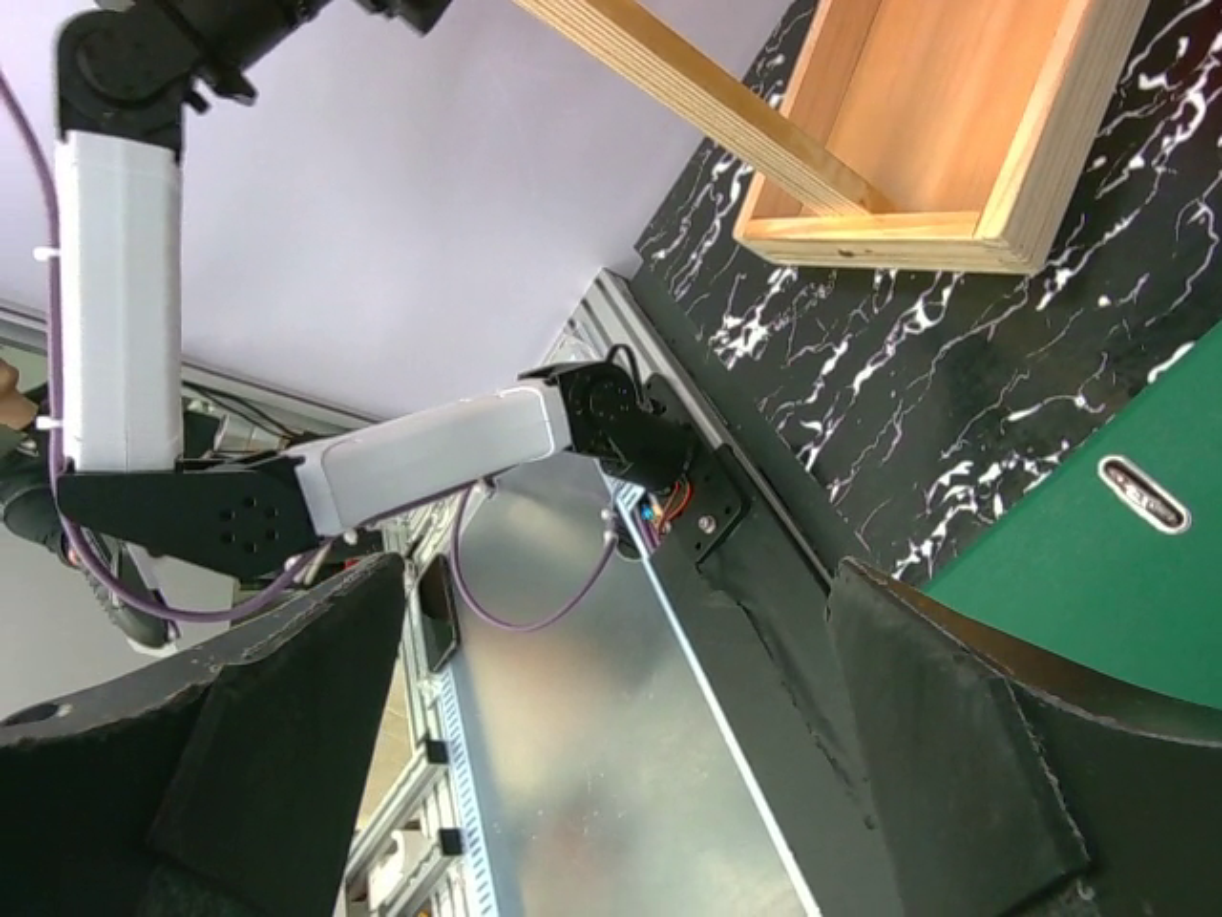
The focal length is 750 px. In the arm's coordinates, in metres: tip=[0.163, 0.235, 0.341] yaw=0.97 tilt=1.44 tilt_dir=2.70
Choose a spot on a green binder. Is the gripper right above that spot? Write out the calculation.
Green binder: at (1100, 572)
Going straight down, the gripper lands at: (1184, 728)
Gap right in the picture ~ 0.007 m (measured parallel to the ground, though from here the point appears left of the landing spot)
Gap up in the picture ~ 0.057 m
Picture right, in the arm's axes = (cos(yaw), sin(yaw)) = (cos(0.97), sin(0.97)) = (0.565, 0.825)
Picture up, in the arm's axes = (-sin(yaw), cos(yaw)) = (-0.825, 0.565)
Move = gap right * picture right + gap up * picture up = 0.007 * (0.565, 0.825) + 0.057 * (-0.825, 0.565) = (-0.043, 0.038) m
Goal = tip + move = (0.163, 0.235) + (-0.043, 0.038) = (0.120, 0.273) m
Distance to move = sqrt((-0.043)**2 + 0.038**2) = 0.057 m
Lined up (within 0.02 m)? 0.057 >= 0.02, so no
